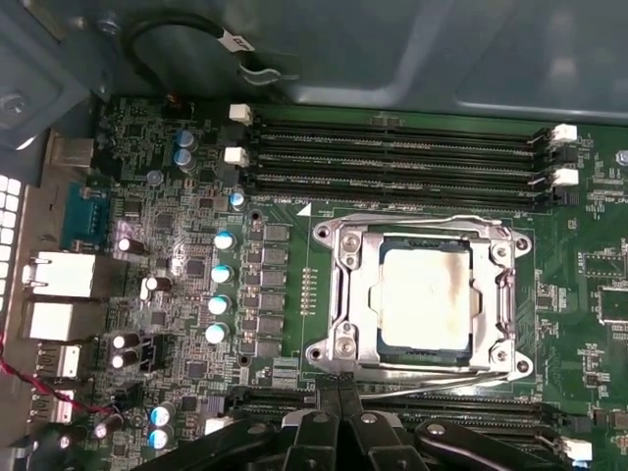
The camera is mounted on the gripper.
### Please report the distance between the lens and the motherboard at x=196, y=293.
7.0 in.

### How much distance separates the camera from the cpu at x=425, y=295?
6.8 in.

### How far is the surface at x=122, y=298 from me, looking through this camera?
7.0 in.

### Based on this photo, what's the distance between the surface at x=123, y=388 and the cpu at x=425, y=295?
5.4 in.

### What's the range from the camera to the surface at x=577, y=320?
7.1 in.

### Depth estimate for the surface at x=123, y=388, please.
6.5 in.

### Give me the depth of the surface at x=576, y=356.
7.0 in.

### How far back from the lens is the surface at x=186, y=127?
7.5 in.

